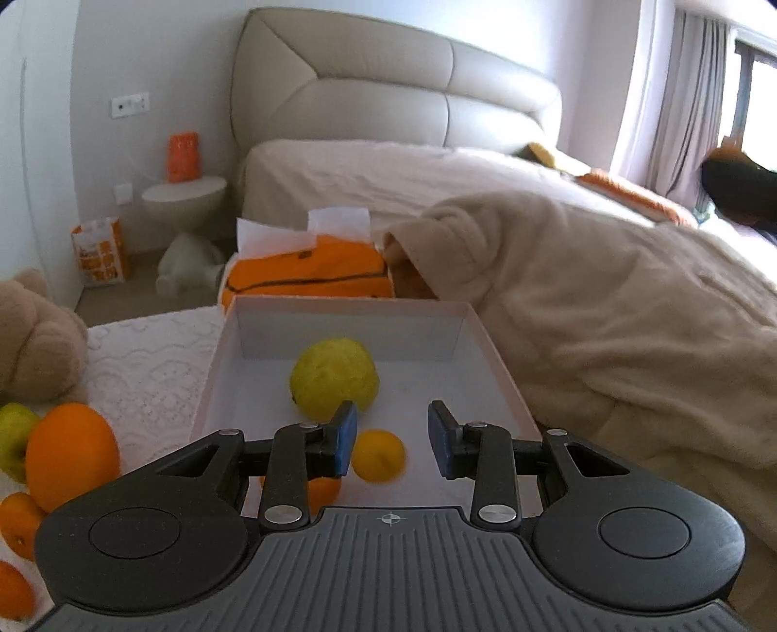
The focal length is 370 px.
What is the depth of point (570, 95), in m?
1.818
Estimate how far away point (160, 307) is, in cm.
115.4
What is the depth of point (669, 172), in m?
1.901
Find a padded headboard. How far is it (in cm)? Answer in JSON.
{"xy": [314, 75], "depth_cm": 114.1}
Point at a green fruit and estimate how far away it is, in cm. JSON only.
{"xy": [333, 372], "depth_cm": 23.4}
